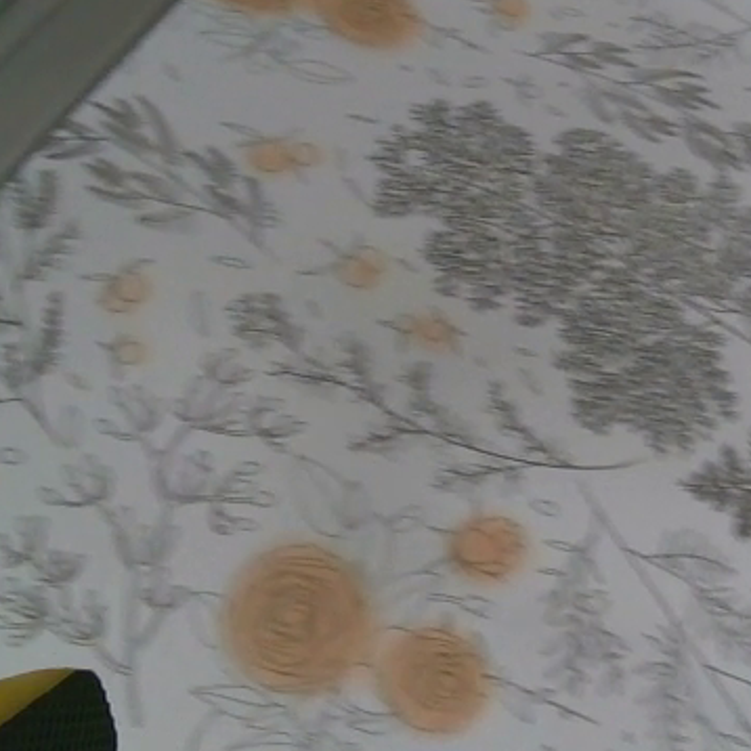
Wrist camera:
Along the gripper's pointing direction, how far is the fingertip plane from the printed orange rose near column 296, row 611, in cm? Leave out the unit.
10.5

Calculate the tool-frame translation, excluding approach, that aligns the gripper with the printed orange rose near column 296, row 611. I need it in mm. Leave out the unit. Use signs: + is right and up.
[-53, -76]

